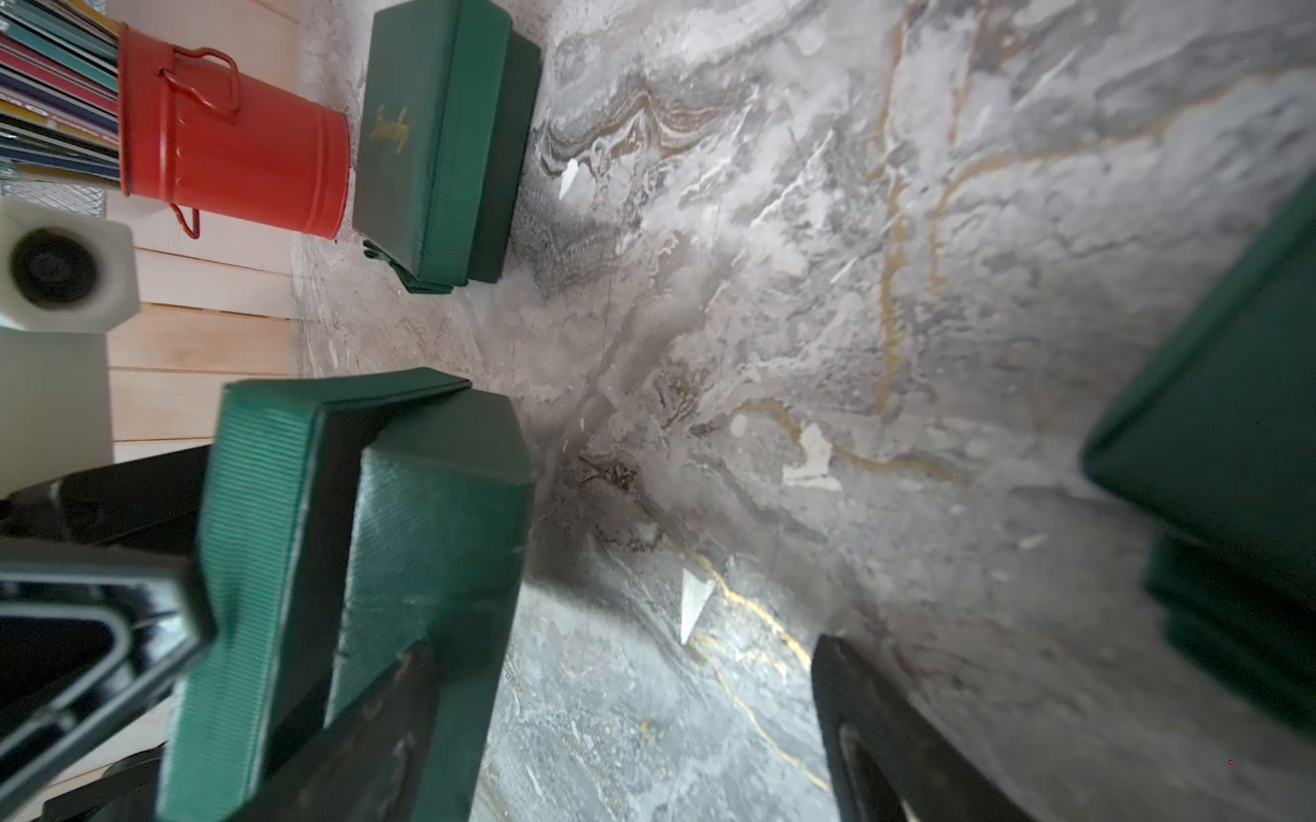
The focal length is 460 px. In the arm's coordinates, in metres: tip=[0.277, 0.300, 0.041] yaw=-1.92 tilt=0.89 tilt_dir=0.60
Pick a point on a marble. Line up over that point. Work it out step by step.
Marble: at (874, 224)
Going straight down, the gripper lands at: (719, 620)
Gap right in the image ≈ 0.036 m
Gap up in the image ≈ 0.085 m
Image right, in the arm's axes = (cos(yaw), sin(yaw)) = (cos(-1.92), sin(-1.92)) = (-0.342, -0.940)
Image up, in the arm's axes = (-sin(yaw), cos(yaw)) = (0.940, -0.342)
Move = gap right × image right + gap up × image up = 0.036 × (-0.342, -0.940) + 0.085 × (0.940, -0.342) = (0.068, -0.063) m
Target = tip + move = (0.277, 0.300) + (0.068, -0.063) = (0.345, 0.237) m
Distance to move = √(0.068² + (-0.063)²) = 0.093 m
Lined up before the move (within 0.02 m)? 0.093 ≥ 0.02, so no
